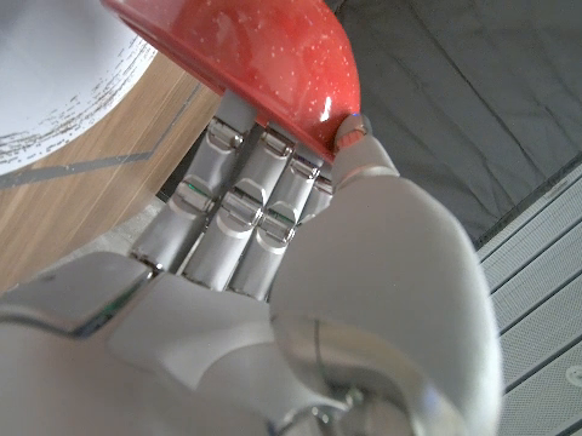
Has the surface at 540,393 got more than 2000 millimetres of space between it and the camera? No
What distance separates the surface at 509,371 from the surface at 120,196 in mm? Roughly is fine. Say it as you would aloud. One thousand six hundred forty-six millimetres
Quick one: the surface at 127,98 nearer the lens than the surface at 349,23? Yes
Taking the surface at 120,196 as the closer one, how much farther is the surface at 541,353 in mm? Roughly is fine. Say it as you would aloud. Six hundred ninety-eight millimetres
Tell me how far it is between the surface at 513,386 and the surface at 541,353. (Unit: mm) Roughly is fine. Say it as you would aloud. One hundred eighty millimetres
Say the depth of the surface at 513,386. (Unit: mm) Roughly is fine. Say it as you would aloud. One thousand two hundred millimetres
So how far away from us is the surface at 509,371 in this picture in mm? Roughly is fine. Say it as you would aloud. One thousand two hundred forty-eight millimetres
